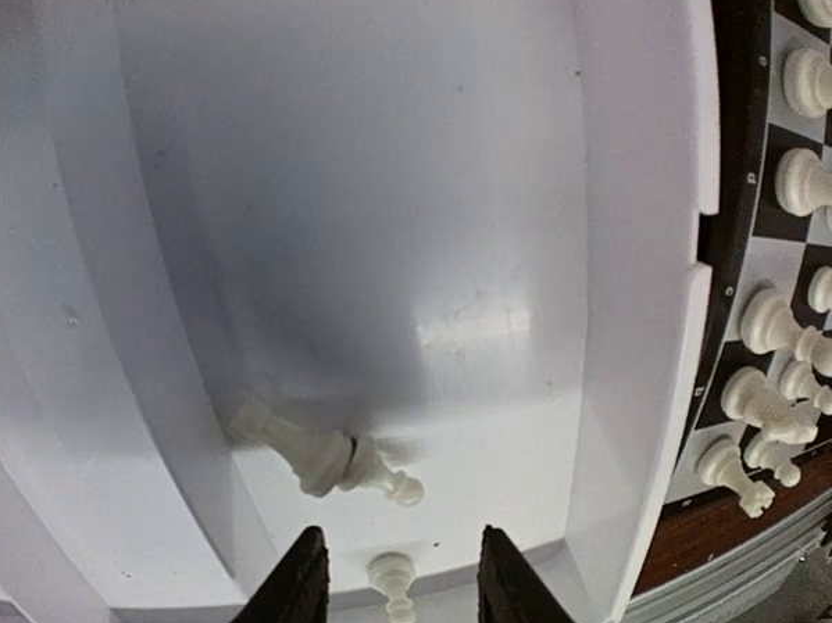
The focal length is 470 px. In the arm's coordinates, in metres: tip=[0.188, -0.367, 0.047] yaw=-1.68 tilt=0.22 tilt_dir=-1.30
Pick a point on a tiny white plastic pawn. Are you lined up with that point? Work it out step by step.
Tiny white plastic pawn: at (390, 580)
Where the gripper would land: (384, 472)
Error right in the picture ≈ 0.000 m
Error up in the picture ≈ -0.043 m
Picture right, in the arm's axes = (cos(yaw), sin(yaw)) = (cos(-1.68), sin(-1.68)) = (-0.109, -0.994)
Picture up, in the arm's axes = (-sin(yaw), cos(yaw)) = (0.994, -0.109)
Move = error right * picture right + error up * picture up = 0.000 * (-0.109, -0.994) + (-0.043) * (0.994, -0.109) = (-0.043, 0.005) m
Target = tip + move = (0.188, -0.367) + (-0.043, 0.005) = (0.145, -0.362) m
Distance to move = sqrt((-0.043)^2 + 0.005^2) = 0.043 m
Lined up (within 0.02 m)? 0.043 >= 0.02, so no
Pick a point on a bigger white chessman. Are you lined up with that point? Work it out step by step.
Bigger white chessman: at (311, 450)
Where the gripper would land: (384, 472)
Error right in the picture ≈ -0.019 m
Error up in the picture ≈ 0.014 m
Picture right, in the arm's axes = (cos(yaw), sin(yaw)) = (cos(-1.68), sin(-1.68)) = (-0.109, -0.994)
Picture up, in the arm's axes = (-sin(yaw), cos(yaw)) = (0.994, -0.109)
Move = error right * picture right + error up * picture up = -0.019 * (-0.109, -0.994) + 0.014 * (0.994, -0.109) = (0.016, 0.017) m
Target = tip + move = (0.188, -0.367) + (0.016, 0.017) = (0.204, -0.350) m
Distance to move = sqrt(0.016^2 + 0.017^2) = 0.023 m
Lined up (within 0.02 m)? 0.023 >= 0.02, so no
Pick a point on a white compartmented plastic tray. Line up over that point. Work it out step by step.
White compartmented plastic tray: at (624, 308)
Where the gripper would land: (384, 472)
Error right in the picture ≈ 0.053 m
Error up in the picture ≈ 0.048 m
Picture right, in the arm's axes = (cos(yaw), sin(yaw)) = (cos(-1.68), sin(-1.68)) = (-0.109, -0.994)
Picture up, in the arm's axes = (-sin(yaw), cos(yaw)) = (0.994, -0.109)
Move = error right * picture right + error up * picture up = 0.053 * (-0.109, -0.994) + 0.048 * (0.994, -0.109) = (0.042, -0.058) m
Target = tip + move = (0.188, -0.367) + (0.042, -0.058) = (0.230, -0.425) m
Distance to move = sqrt(0.042^2 + (-0.058)^2) = 0.072 m
Already lined up (within 0.02 m)? 0.072 >= 0.02, so no
